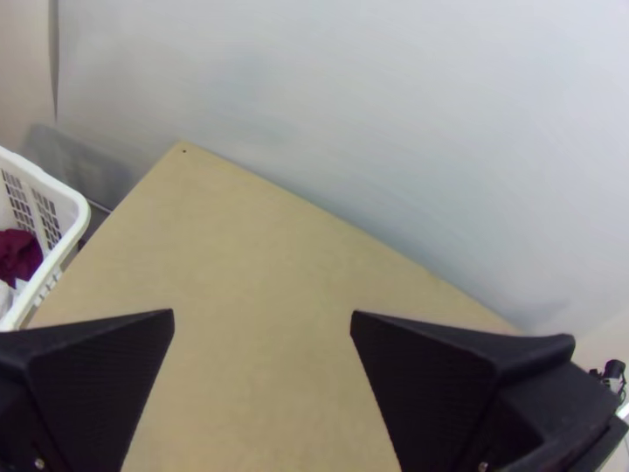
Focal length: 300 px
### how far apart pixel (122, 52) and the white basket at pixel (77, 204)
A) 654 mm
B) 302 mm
B

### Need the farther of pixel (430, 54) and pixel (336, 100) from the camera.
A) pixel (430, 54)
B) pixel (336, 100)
B

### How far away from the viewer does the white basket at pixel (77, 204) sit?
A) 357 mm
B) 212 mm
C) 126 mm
A

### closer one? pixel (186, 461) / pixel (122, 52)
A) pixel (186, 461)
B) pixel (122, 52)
A

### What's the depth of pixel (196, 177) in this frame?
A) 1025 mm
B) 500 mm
B

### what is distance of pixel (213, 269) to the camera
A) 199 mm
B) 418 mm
B

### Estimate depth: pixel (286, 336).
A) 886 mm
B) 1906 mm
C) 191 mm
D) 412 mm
D

